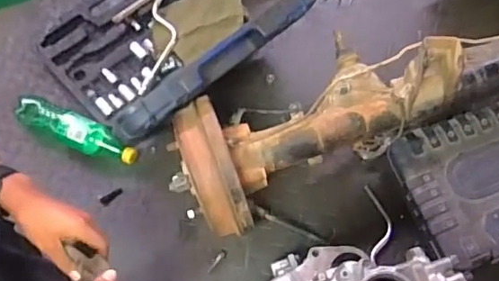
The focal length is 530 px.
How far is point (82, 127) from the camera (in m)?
0.984
